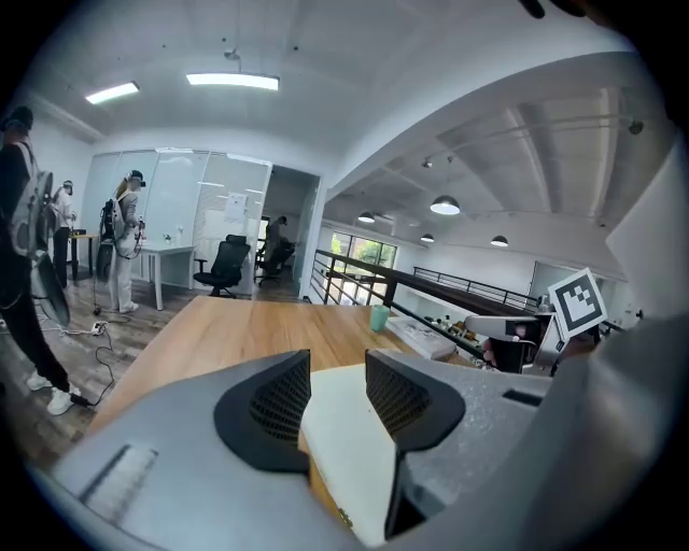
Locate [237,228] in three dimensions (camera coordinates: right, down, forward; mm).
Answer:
(-1678, -700, 2294)

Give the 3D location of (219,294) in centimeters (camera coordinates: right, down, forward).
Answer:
(-163.8, 29.6, 185.0)

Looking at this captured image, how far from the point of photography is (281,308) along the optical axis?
0.691 metres

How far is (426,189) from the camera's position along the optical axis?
13.558 feet

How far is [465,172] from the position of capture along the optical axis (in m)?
2.816

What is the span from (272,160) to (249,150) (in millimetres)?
451

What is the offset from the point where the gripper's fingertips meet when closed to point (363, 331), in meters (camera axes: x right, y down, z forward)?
(0.077, 0.187, 0.514)

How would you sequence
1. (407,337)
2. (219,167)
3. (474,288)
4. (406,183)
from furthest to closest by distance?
(474,288) > (406,183) > (219,167) > (407,337)

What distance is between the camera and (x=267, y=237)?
4.182 metres

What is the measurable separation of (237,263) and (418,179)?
4.556 metres

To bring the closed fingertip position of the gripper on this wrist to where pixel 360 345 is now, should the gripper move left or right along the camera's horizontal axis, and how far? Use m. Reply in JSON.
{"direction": "right", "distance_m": 0.053}

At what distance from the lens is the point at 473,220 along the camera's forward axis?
15.842ft

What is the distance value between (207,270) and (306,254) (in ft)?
5.645

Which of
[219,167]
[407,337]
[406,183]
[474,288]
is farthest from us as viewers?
[474,288]

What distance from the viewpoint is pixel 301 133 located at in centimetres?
231.0

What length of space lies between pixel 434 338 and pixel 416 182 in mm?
4648

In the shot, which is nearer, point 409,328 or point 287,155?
point 409,328

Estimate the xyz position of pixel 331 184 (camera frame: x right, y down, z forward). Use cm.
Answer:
(-19.6, -155.8, 266.6)

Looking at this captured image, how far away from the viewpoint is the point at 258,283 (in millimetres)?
3325

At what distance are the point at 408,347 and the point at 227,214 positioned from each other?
2.888m

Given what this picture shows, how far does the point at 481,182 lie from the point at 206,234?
5.802m

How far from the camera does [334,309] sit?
2.654 feet

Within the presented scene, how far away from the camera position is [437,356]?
477 millimetres

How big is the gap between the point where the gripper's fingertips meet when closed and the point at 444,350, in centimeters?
56.9

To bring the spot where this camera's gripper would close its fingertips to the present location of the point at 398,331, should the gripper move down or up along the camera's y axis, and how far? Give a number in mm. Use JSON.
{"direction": "down", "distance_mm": 191}

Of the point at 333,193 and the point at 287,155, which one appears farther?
the point at 333,193
